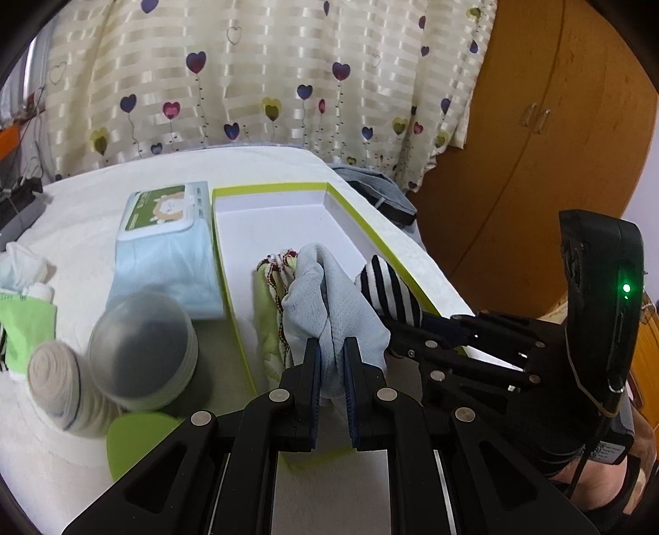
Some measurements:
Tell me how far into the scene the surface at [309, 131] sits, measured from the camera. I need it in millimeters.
675 mm from the camera.
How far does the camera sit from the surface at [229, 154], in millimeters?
Roughly 408 mm from the viewpoint.
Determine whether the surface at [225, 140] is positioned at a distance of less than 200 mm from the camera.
no
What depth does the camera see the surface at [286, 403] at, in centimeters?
Roughly 7.3 cm from the viewpoint.
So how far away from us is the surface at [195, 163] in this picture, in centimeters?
That's 36.4 cm.
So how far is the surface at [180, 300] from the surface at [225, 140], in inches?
About 22.4 in apart.
